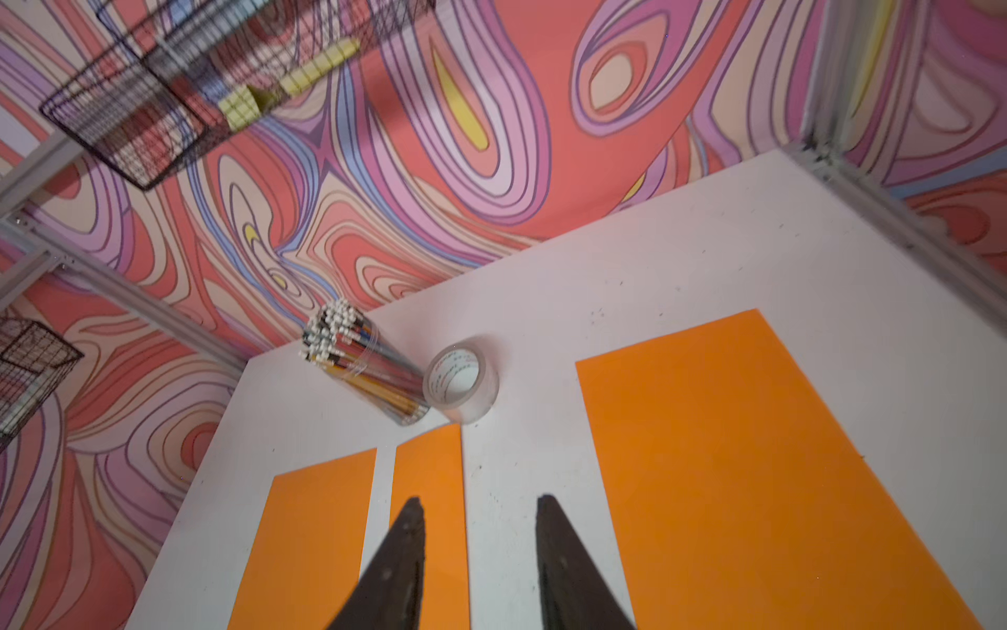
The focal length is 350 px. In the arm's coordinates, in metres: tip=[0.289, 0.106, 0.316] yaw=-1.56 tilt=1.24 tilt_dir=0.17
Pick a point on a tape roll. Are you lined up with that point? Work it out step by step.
Tape roll: pixel (459, 379)
Where the gripper would land, going straight down: (638, 619)
Error right in the image ≈ -0.184 m
Error up in the image ≈ 0.266 m
Image right, in the arm's axes = (cos(yaw), sin(yaw)) = (cos(-1.56), sin(-1.56)) = (0.011, -1.000)
Image up, in the arm's axes = (-sin(yaw), cos(yaw)) = (1.000, 0.011)
Move = error right · image right + error up · image up = -0.184 · (0.011, -1.000) + 0.266 · (1.000, 0.011) = (0.264, 0.187) m
New position = tip + move = (0.289, 0.106) + (0.264, 0.187) = (0.553, 0.293) m
Distance to move = √(0.264² + 0.187²) = 0.324 m
Lined up (within 0.02 m)? 0.324 ≥ 0.02, so no
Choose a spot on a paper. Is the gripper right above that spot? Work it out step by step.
Paper: pixel (428, 458)
Where the gripper would land, going straight down: (638, 619)
Error right in the image ≈ -0.228 m
Error up in the image ≈ 0.164 m
Image right, in the arm's axes = (cos(yaw), sin(yaw)) = (cos(-1.56), sin(-1.56)) = (0.011, -1.000)
Image up, in the arm's axes = (-sin(yaw), cos(yaw)) = (1.000, 0.011)
Move = error right · image right + error up · image up = -0.228 · (0.011, -1.000) + 0.164 · (1.000, 0.011) = (0.161, 0.230) m
New position = tip + move = (0.289, 0.106) + (0.161, 0.230) = (0.450, 0.336) m
Distance to move = √(0.161² + 0.230²) = 0.281 m
Lined up (within 0.02 m)? 0.281 ≥ 0.02, so no
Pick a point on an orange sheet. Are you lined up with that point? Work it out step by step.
Orange sheet: pixel (763, 534)
Where the gripper would land, going straight down: (638, 619)
Error right in the image ≈ 0.116 m
Error up in the image ≈ 0.050 m
Image right, in the arm's axes = (cos(yaw), sin(yaw)) = (cos(-1.56), sin(-1.56)) = (0.011, -1.000)
Image up, in the arm's axes = (-sin(yaw), cos(yaw)) = (1.000, 0.011)
Move = error right · image right + error up · image up = 0.116 · (0.011, -1.000) + 0.050 · (1.000, 0.011) = (0.051, -0.115) m
New position = tip + move = (0.289, 0.106) + (0.051, -0.115) = (0.340, -0.009) m
Distance to move = √(0.051² + (-0.115)²) = 0.126 m
Lined up (within 0.02 m)? 0.126 ≥ 0.02, so no
